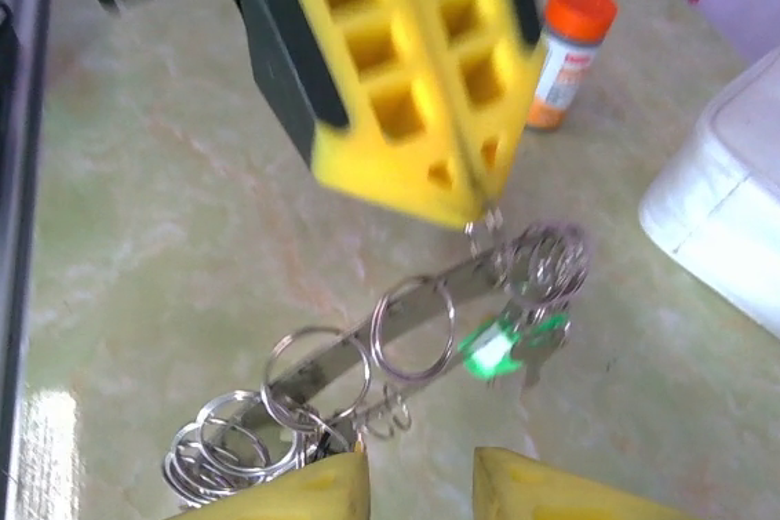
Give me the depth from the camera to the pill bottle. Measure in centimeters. Around 38.4 cm.
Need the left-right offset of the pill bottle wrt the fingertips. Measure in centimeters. Looks like 12.0 cm right.
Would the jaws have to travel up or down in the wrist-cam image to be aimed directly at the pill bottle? Nudge it up.
